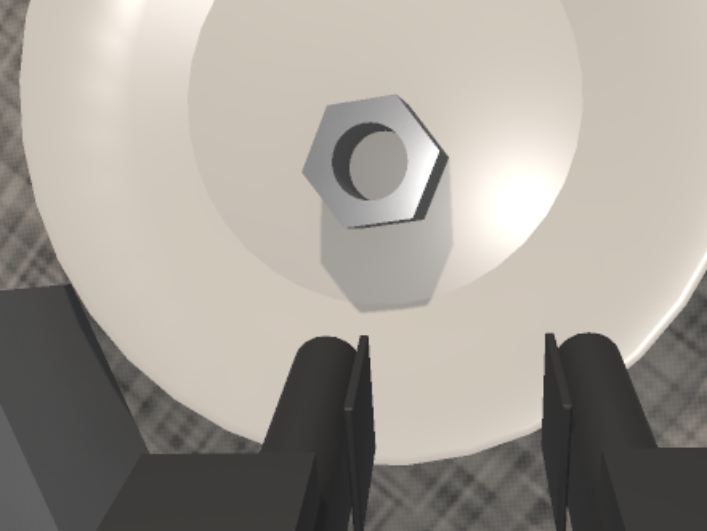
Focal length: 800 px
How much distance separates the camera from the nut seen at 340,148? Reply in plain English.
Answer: The distance from the camera to the nut seen at 340,148 comes out to 10.2 inches.
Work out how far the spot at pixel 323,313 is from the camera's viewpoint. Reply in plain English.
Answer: The estimated depth of the spot at pixel 323,313 from the camera is 10.8 inches.
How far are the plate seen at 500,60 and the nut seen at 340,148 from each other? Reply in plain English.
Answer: In the real scene, the plate seen at 500,60 and the nut seen at 340,148 are separated by 2.4 inches, point to point.
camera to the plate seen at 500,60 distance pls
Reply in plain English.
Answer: In camera coordinates, the plate seen at 500,60 has a depth of 10.1 inches.
